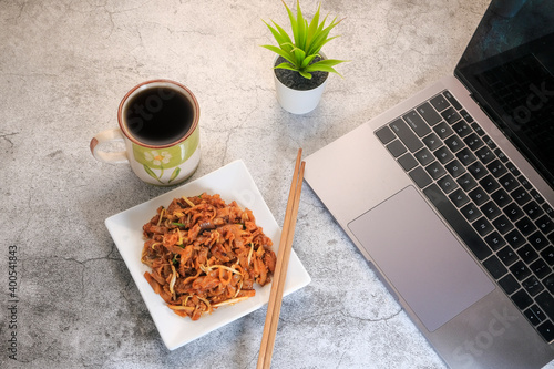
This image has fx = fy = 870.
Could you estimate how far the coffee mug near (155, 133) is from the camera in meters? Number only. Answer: 0.857
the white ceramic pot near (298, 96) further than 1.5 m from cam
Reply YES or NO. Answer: NO
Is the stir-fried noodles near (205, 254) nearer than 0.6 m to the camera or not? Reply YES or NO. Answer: NO
